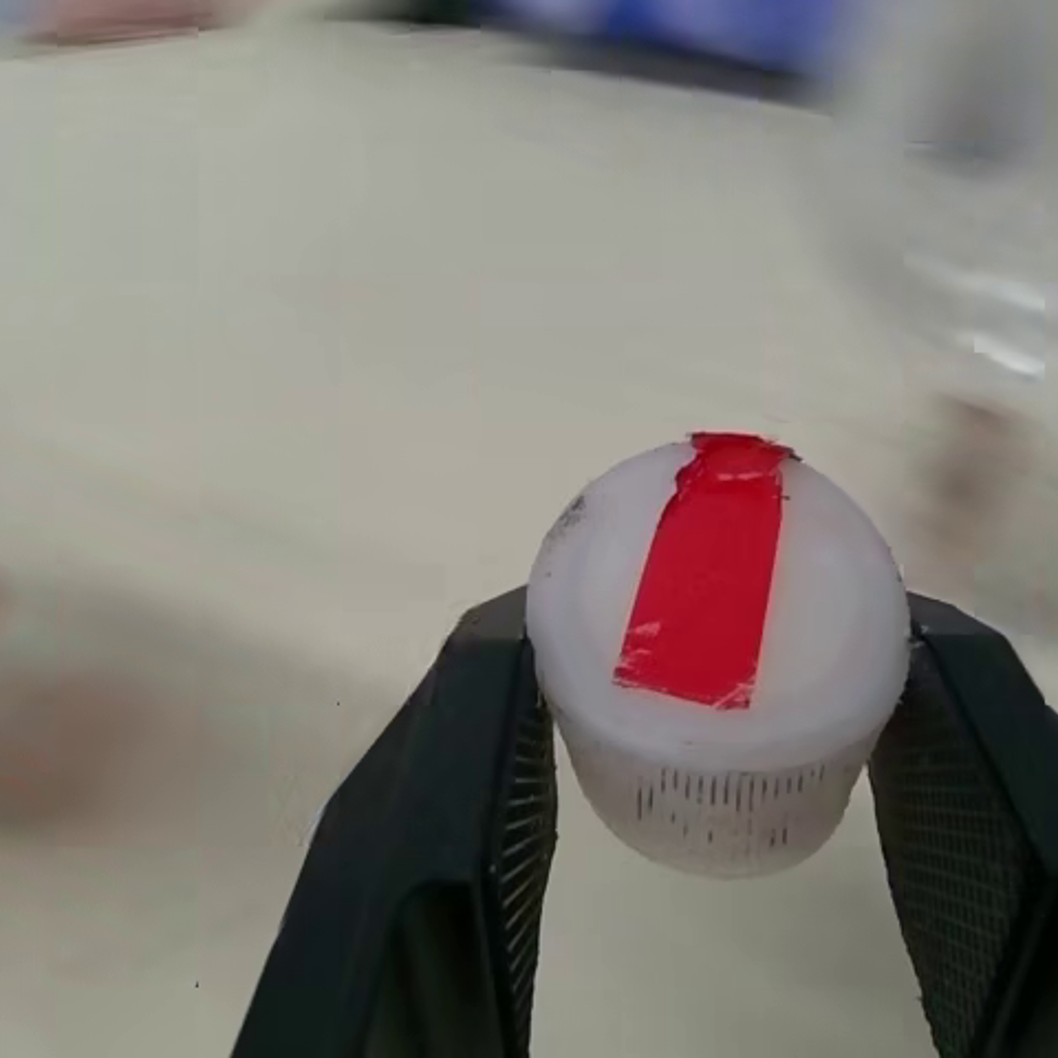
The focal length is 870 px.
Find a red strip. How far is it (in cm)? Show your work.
Pixel: (717, 651)
Edge pixels: (648, 551), (772, 581)
Apparent span = √((772 - 648)² + (581 - 551)²) = 128 px
Physical span ≈ 1.1 cm
Depth = focal length · physical span / apparent span = 870 · 1.1 / 128 = 7.5 cm
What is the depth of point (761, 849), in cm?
7.8
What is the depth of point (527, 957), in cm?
6.9
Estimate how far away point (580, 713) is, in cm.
7.2
